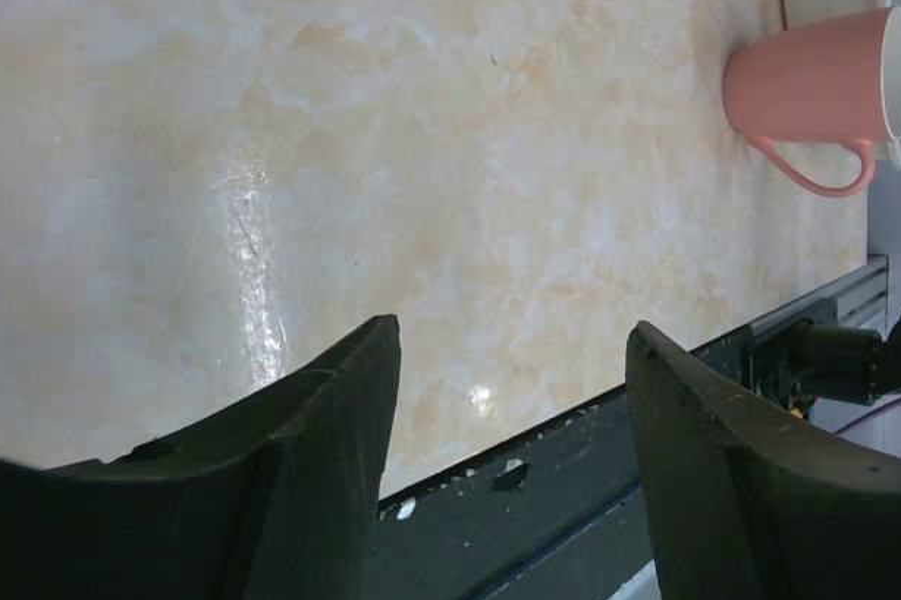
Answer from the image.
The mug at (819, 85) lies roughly 0.331 m from the fingertips.
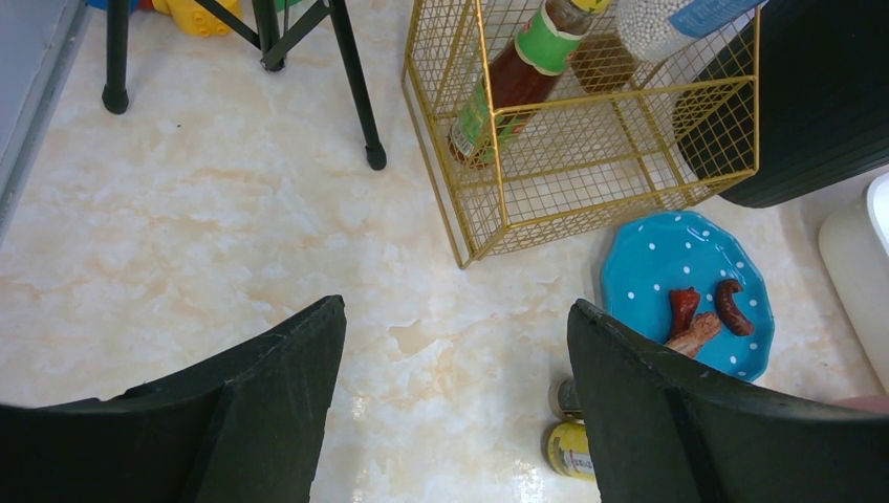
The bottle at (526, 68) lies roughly 0.223 m from the fingertips.
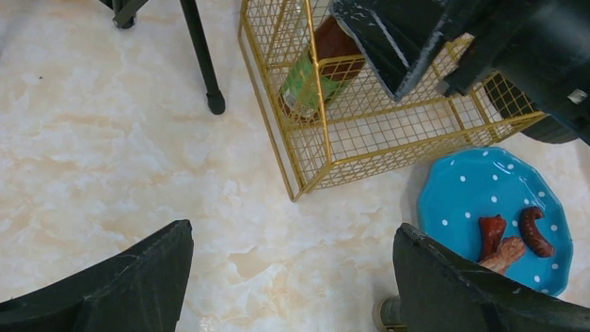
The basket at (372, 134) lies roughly 0.359 m from the fingertips.
